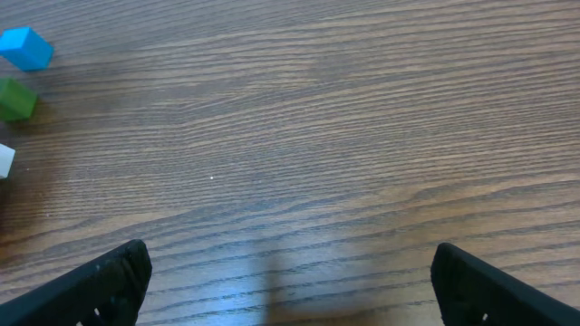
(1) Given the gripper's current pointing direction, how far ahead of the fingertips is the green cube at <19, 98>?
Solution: Approx. 0.175 meters.
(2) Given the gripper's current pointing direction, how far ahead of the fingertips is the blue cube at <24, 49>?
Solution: Approx. 0.214 meters.
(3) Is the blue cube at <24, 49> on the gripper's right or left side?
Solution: Left, that's it.
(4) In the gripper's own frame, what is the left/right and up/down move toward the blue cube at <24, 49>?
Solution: Shift 0.249 meters to the left and 0.040 meters up.
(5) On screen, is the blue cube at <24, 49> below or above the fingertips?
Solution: The blue cube at <24, 49> appears above the fingertips in the picture.
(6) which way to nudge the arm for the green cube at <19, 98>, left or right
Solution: Left, judging by the image.
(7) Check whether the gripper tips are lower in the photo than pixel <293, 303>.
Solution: No.
